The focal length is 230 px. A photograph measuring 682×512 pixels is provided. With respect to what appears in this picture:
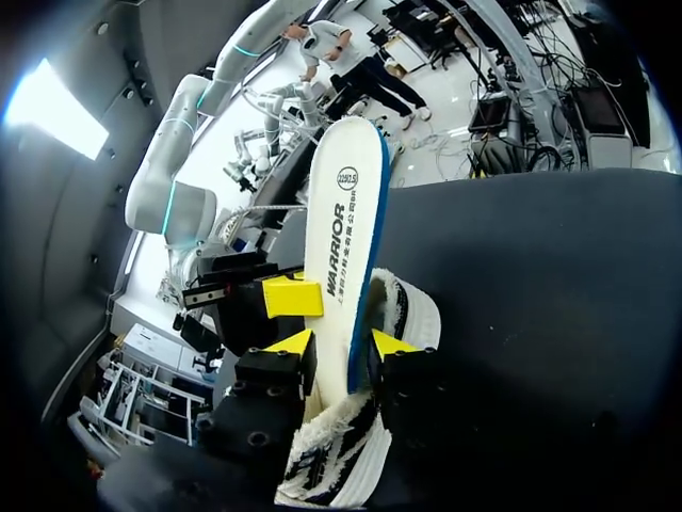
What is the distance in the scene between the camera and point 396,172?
1.81 meters

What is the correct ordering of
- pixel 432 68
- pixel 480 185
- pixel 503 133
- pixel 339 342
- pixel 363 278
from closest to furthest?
1. pixel 363 278
2. pixel 339 342
3. pixel 480 185
4. pixel 503 133
5. pixel 432 68

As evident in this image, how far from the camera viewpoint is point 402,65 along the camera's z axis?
2850mm

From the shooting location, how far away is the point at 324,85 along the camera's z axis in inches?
171.43

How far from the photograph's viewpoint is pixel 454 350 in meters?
0.13

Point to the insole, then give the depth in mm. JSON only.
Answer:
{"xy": [346, 213], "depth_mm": 103}

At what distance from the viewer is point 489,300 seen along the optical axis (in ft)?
0.43

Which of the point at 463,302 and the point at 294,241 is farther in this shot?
the point at 294,241

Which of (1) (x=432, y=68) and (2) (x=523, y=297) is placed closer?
(2) (x=523, y=297)

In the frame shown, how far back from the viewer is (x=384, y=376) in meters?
0.07

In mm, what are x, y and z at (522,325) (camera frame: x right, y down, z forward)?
(112, 47, 102)

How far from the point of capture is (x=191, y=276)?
240 millimetres

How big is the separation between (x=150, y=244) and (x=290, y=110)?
3.63 metres

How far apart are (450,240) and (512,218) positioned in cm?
5.9

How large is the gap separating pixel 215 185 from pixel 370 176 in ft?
14.98

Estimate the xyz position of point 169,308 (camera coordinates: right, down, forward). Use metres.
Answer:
(-3.531, 1.176, 3.486)

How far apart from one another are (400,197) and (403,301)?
176 millimetres

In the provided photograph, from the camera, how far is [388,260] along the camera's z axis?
23.3 cm
